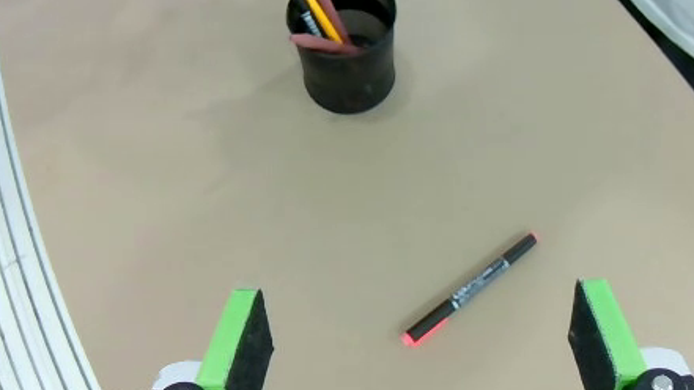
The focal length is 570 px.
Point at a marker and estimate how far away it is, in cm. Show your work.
Position in the image: (436, 318)
Endpoints: (405, 344), (535, 237)
Apparent size = √((535 - 405)² + (344 - 237)²) = 168 px
Real size ≈ 13.3 cm
Distance from the camera = focal length · real size / apparent size = 570 · 13.3 / 168 = 45.1 cm
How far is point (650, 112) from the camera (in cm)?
50.3
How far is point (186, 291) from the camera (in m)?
0.428
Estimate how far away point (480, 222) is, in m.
0.460
